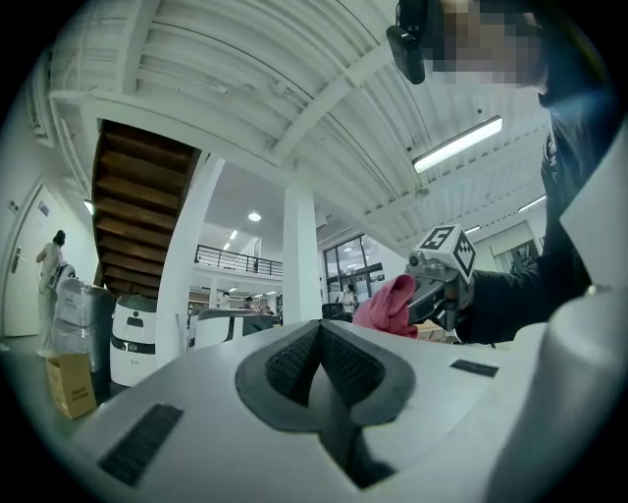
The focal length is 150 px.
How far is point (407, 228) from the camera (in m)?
3.366
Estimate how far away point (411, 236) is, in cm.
375.8
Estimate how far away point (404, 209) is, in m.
2.290
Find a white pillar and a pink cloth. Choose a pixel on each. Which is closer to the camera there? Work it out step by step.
White pillar: pixel (301, 298), depth ≈ 105.3 cm
Pink cloth: pixel (385, 311), depth ≈ 16.6 cm
Comparison: 16.6 < 105.3
Closer: pink cloth
